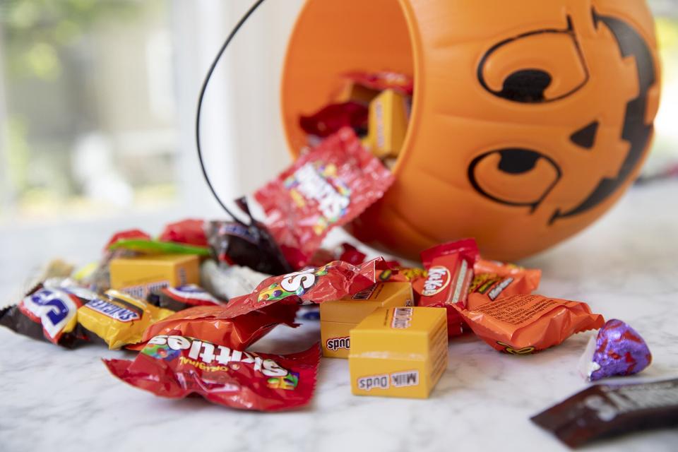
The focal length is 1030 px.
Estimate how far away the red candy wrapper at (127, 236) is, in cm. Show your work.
Edges: (104, 247), (149, 235)
Real size ≈ 2.6 cm
Size in the image = √((149 − 104)² + (247 − 235)²) = 47 px
Depth = focal length × real size ÷ size in the image = 1030 × 2.6 ÷ 47 = 57.0 cm
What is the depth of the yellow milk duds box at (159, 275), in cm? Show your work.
Edges: (109, 277), (200, 276)
Real size ≈ 4.7 cm
Size in the image = √((200 − 109)² + (277 − 276)²) = 91 px
Depth = focal length × real size ÷ size in the image = 1030 × 4.7 ÷ 91 = 53.2 cm
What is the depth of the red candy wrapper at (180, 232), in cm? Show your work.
Edges: (159, 235), (207, 242)
Real size ≈ 2.8 cm
Size in the image = √((207 − 159)² + (242 − 235)²) = 49 px
Depth = focal length × real size ÷ size in the image = 1030 × 2.8 ÷ 49 = 58.9 cm
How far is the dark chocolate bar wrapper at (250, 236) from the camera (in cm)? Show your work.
Edges: (238, 198), (291, 271)
Real size ≈ 4.8 cm
Size in the image = √((291 − 238)² + (271 − 198)²) = 90 px
Depth = focal length × real size ÷ size in the image = 1030 × 4.8 ÷ 90 = 54.9 cm
